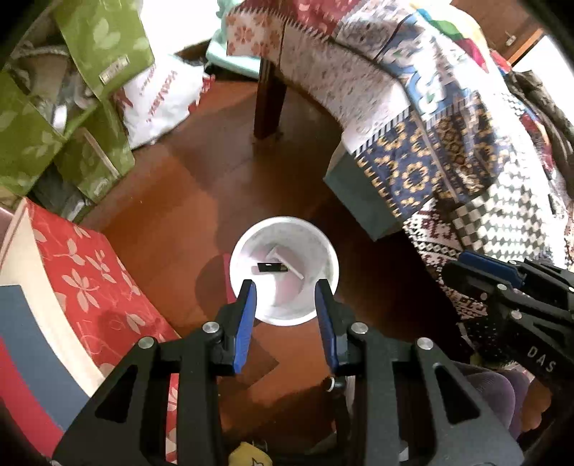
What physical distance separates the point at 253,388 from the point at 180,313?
27.4cm

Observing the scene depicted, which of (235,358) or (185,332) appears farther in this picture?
(185,332)

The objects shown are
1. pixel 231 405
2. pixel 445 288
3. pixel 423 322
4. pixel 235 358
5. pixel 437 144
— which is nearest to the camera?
pixel 235 358

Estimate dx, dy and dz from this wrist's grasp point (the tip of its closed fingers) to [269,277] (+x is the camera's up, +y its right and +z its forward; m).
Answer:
(-0.076, -0.041, 0.386)

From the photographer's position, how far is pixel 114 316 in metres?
0.274

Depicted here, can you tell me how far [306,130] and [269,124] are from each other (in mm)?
152

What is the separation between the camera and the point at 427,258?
290 mm

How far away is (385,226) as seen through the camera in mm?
542

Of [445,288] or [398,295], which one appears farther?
[398,295]

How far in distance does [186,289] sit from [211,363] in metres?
0.500

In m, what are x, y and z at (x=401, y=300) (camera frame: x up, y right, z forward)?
(-0.211, 0.345, 0.581)

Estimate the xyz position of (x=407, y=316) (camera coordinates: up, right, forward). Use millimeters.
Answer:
(-266, 371, 572)

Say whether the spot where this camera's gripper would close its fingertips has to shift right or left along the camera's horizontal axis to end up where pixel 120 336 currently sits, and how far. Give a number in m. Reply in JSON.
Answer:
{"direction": "left", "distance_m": 0.267}

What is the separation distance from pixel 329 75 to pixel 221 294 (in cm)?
51.0

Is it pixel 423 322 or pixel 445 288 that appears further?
pixel 423 322

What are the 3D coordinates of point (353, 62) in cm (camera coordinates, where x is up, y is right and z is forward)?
(22.7, 8.9, 22.3)

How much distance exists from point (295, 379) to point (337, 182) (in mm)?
547

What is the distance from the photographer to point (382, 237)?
0.617 metres

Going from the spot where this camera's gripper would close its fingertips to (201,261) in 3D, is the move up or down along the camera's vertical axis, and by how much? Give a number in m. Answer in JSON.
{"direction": "down", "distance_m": 0.042}

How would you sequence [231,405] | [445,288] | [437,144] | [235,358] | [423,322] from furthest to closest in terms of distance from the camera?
[423,322], [231,405], [445,288], [437,144], [235,358]

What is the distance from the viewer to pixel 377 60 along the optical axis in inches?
7.71

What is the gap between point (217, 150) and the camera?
0.595 meters

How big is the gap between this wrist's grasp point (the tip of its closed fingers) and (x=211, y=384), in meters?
0.082

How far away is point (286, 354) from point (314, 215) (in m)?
0.379

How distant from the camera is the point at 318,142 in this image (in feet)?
2.157

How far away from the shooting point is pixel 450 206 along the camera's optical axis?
0.803ft

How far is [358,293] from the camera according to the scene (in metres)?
0.566
